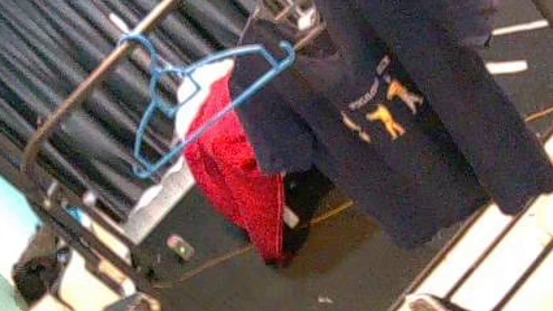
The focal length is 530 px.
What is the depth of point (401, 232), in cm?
84.9
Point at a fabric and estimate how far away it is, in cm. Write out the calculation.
Position in the image: (391, 104)
Endpoints: (254, 149), (481, 61)
Apparent size = √((481 - 254)² + (149 - 61)²) = 243 px
Physical size ≈ 34.4 cm
Depth = focal length · physical size / apparent size = 530 · 34.4 / 243 = 75.0 cm
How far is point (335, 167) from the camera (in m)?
0.827
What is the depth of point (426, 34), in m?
0.682
